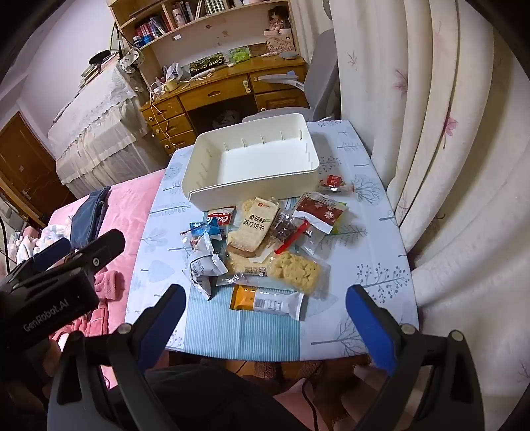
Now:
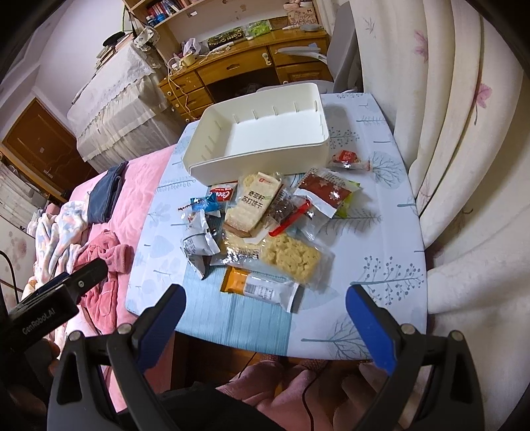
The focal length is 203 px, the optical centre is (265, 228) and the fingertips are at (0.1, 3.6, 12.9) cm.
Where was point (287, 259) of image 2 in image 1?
[292, 273]
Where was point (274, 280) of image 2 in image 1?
[280, 293]
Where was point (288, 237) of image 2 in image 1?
[290, 254]
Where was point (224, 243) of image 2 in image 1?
[230, 264]
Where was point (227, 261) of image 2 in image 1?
[234, 280]
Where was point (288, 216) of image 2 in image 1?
[290, 235]
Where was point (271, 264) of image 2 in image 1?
[279, 278]
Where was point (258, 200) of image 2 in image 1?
[259, 222]
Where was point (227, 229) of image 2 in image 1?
[231, 251]
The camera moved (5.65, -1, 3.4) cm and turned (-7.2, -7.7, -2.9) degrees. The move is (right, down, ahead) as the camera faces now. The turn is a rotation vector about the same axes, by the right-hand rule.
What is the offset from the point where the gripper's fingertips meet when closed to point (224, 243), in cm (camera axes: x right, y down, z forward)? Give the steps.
Same point in image 1: (230, 264)
Lens distortion: small
Corrected for the turn = (230, 264) rotated by (7.2, 7.7, 2.9) degrees = (257, 237)
Shift in x = 257 - 224 = 33 px
Pixels from centre = 257 - 265 = -8 px
Depth = (focal length × move right - pixels from centre × move ahead) / shift = (203 × 5.65 - (-8) × 3.4) / 33 = (1146.95 - (-27.2)) / 33 = 1174.15 / 33 = 35.6 cm
Right of the camera ≈ -7.5 cm
Down from the camera ≈ 2.8 cm
Offset = (right, down, depth) - fingertips = (-7.5, 2.8, 35.6) - (0.1, 3.6, 12.9) = (-7.6, -0.8, 22.7) cm
Between the fingers? no
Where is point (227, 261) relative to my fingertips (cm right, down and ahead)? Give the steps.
Same point in image 1: (234, 280)
Lens distortion: small
Corrected for the turn = (234, 280) rotated by (7.2, 7.7, 2.9) degrees = (260, 252)
Shift in x = 260 - 227 = 33 px
Pixels from centre = 260 - 265 = -5 px
Depth = (focal length × move right - pixels from centre × move ahead) / shift = (203 × 5.65 - (-5) × 3.4) / 33 = (1146.95 - (-17)) / 33 = 1163.95 / 33 = 35.3 cm
Right of the camera ≈ -6.8 cm
Down from the camera ≈ 5.8 cm
Offset = (right, down, depth) - fingertips = (-6.8, 5.8, 35.3) - (0.1, 3.6, 12.9) = (-6.9, 2.2, 22.4) cm
Between the fingers? no
